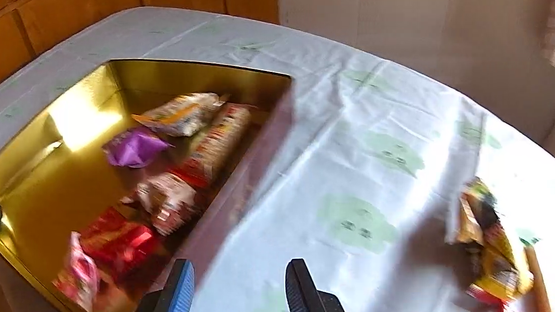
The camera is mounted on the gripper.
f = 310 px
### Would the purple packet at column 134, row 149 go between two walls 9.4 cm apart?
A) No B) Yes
B) Yes

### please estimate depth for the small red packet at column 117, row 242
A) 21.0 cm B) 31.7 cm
A) 21.0 cm

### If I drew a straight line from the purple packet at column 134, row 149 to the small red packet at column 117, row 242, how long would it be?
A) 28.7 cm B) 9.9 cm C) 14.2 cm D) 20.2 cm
B) 9.9 cm

